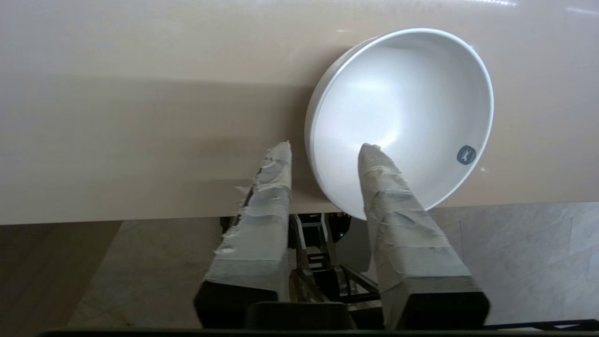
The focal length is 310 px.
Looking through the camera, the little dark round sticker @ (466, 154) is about 7.7 in away.
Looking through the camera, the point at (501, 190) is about 12.0 in away.
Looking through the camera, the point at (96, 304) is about 51.7 in away.
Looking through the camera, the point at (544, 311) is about 83.8 in away.
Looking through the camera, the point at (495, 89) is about 10.2 in away.
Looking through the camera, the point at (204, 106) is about 8.1 in away.
